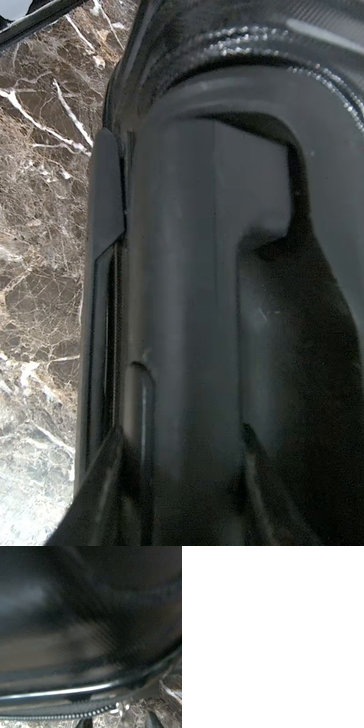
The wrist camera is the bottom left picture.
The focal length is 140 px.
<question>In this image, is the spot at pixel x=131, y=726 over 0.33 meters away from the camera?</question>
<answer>No.</answer>
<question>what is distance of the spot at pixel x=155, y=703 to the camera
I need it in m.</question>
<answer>0.139 meters.</answer>
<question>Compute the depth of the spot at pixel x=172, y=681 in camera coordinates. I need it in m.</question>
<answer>0.143 meters.</answer>
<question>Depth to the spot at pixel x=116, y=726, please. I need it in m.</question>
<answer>0.144 meters.</answer>
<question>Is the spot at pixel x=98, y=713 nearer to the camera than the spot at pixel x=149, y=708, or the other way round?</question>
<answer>The spot at pixel x=98, y=713.</answer>
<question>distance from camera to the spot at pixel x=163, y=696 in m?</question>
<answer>0.140 meters.</answer>
